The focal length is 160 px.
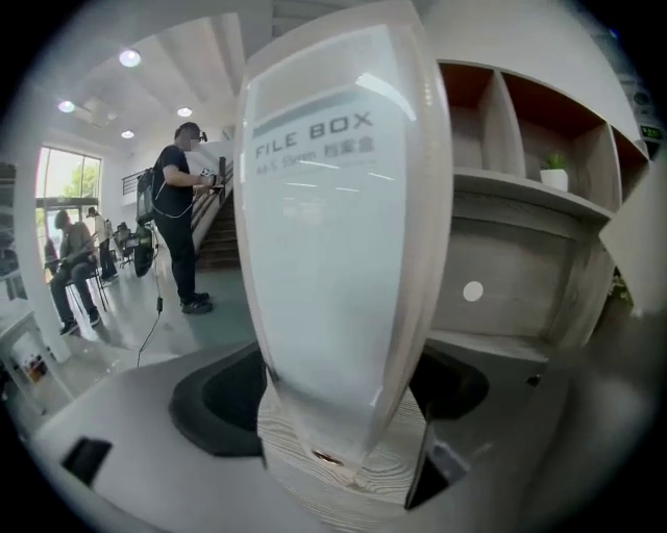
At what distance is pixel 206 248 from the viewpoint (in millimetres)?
2351

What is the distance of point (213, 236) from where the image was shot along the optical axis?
2.551 metres

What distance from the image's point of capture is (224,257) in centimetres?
231.3

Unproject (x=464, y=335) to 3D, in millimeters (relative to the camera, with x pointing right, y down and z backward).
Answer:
(322, 179, -310)

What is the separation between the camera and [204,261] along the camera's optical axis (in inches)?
85.35

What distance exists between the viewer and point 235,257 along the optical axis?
7.737ft

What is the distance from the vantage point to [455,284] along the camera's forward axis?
0.313m

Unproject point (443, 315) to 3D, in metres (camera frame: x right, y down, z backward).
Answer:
(0.271, 0.129, -0.342)

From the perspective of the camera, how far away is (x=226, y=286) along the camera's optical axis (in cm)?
165.0

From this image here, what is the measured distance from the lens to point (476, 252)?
276 millimetres

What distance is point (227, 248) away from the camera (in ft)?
8.055
